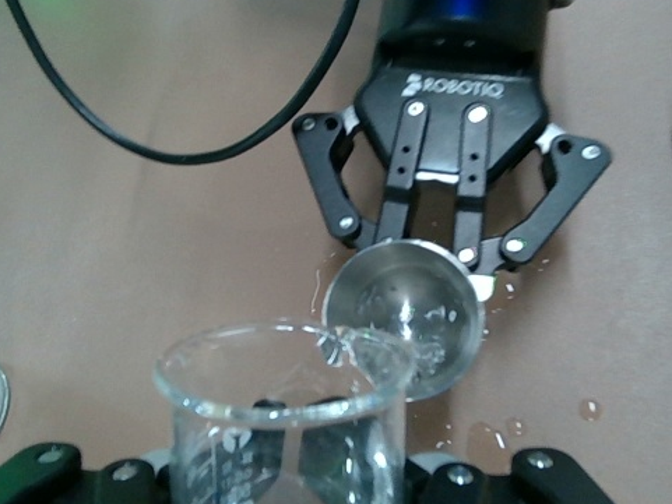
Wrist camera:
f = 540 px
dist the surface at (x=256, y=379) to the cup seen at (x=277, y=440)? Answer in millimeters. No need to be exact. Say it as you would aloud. Forty-seven millimetres
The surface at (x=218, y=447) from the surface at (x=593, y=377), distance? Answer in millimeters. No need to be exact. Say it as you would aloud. Two hundred sixteen millimetres
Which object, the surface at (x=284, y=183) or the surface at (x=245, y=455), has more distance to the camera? The surface at (x=284, y=183)
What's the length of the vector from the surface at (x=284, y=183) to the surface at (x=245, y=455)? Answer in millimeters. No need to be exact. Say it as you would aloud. Two hundred seventy millimetres
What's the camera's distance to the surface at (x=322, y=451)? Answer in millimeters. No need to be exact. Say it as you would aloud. One hundred three millimetres
